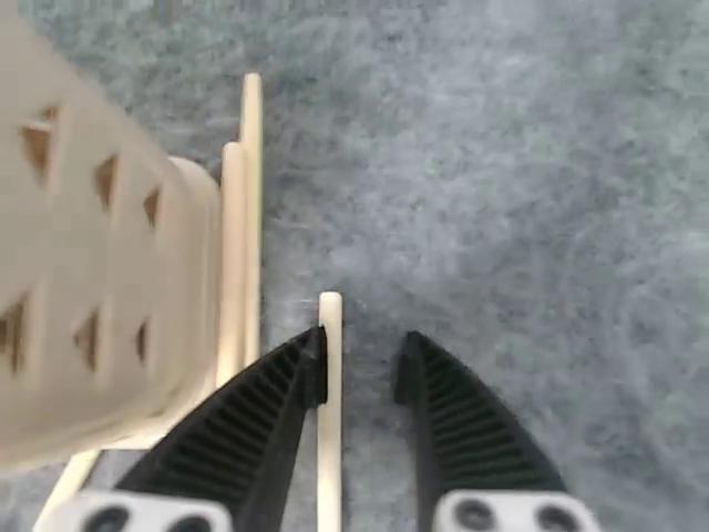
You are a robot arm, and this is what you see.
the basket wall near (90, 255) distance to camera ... 8.0 centimeters
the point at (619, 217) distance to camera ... 12.6 centimeters
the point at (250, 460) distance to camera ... 8.7 centimeters
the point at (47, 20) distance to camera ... 14.8 centimeters
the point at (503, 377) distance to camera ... 12.4 centimeters
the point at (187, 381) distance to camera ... 11.6 centimeters
